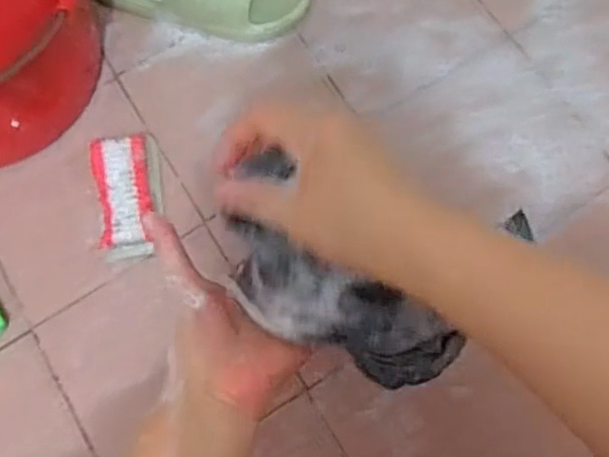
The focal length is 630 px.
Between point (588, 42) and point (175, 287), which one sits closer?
point (175, 287)

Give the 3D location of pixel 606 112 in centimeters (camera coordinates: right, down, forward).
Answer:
(32.8, -12.6, 67.2)

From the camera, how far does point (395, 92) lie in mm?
691

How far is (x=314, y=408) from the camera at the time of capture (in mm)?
623

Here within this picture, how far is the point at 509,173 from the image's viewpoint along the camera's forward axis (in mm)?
667

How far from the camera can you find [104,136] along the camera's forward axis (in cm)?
70.5

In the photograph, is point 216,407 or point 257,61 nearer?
point 216,407

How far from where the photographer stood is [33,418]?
631 mm

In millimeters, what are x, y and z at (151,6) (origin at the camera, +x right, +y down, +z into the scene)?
(-171, -250, 710)

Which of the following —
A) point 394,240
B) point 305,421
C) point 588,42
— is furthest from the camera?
point 588,42

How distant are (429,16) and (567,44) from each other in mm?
155

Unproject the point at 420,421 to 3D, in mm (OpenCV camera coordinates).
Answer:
(114, 187, 622)

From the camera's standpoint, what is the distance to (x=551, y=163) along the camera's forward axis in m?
0.668

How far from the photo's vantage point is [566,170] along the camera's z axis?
2.181 feet

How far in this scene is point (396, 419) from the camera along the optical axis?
2.048 ft

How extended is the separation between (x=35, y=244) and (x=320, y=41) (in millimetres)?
380

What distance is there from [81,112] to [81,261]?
0.164 m

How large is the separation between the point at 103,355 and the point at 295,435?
0.208m

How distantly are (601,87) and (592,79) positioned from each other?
1.3cm

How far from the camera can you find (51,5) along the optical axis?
22.22 inches

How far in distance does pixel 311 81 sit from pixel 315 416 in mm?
356

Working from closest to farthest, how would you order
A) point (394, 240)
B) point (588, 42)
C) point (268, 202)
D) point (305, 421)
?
point (394, 240)
point (268, 202)
point (305, 421)
point (588, 42)
